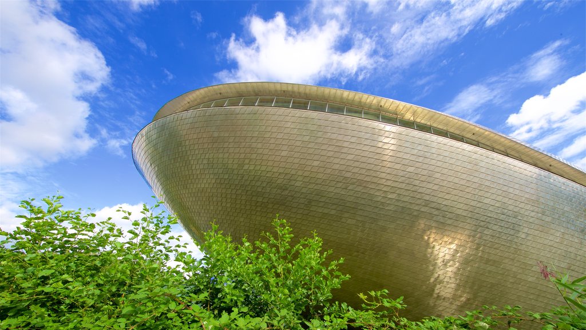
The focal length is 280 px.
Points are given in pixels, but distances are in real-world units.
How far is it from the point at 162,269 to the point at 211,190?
279 inches

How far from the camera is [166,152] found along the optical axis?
513 inches

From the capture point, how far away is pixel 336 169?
1061 centimetres

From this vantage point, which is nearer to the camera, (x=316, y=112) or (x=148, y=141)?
(x=316, y=112)

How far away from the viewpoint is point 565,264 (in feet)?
37.3

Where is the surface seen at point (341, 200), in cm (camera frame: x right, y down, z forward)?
(182, 131, 1062)

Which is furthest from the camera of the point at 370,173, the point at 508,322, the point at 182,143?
the point at 182,143

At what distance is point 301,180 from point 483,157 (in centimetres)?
708

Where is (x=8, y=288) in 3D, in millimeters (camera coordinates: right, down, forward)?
(-4654, 2016, 4656)

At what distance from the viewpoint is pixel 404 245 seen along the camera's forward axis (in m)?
10.7

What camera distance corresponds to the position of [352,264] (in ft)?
36.8

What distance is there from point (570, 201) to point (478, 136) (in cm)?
423

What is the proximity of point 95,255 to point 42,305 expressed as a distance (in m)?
1.02

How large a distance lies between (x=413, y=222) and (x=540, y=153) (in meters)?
7.92

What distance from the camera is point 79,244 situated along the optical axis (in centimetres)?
543

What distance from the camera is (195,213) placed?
1356 cm

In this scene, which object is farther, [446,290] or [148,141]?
[148,141]

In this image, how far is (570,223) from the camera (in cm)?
1143

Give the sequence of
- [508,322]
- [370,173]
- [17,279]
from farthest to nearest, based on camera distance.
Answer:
[370,173], [17,279], [508,322]

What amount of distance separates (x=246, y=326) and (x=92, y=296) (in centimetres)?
276

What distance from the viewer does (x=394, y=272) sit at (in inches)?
433

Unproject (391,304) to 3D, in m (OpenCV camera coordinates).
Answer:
(1.46, 2.07, 4.23)
